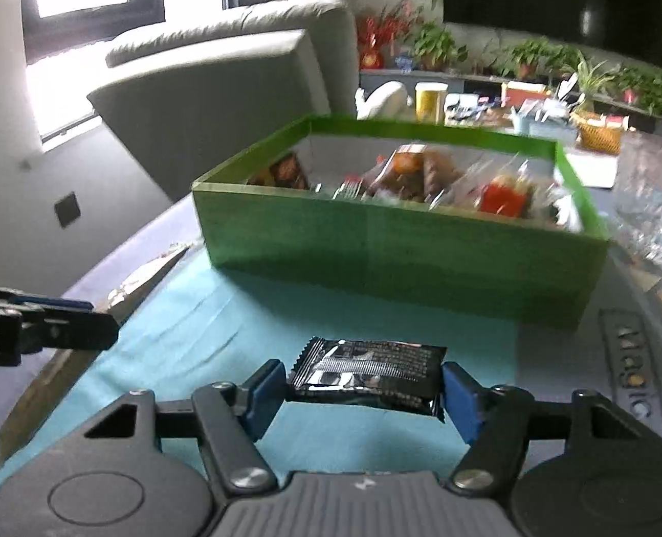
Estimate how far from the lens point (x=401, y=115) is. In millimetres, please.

Roughly 1055 mm.

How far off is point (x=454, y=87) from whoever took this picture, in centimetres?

Roughly 214.5 cm.

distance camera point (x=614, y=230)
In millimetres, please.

Roughly 283 mm.

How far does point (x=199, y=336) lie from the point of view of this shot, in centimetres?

Roughly 23.1 cm.

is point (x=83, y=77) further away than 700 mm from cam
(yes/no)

Yes.

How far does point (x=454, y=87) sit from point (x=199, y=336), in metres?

Roughly 2.416 m.

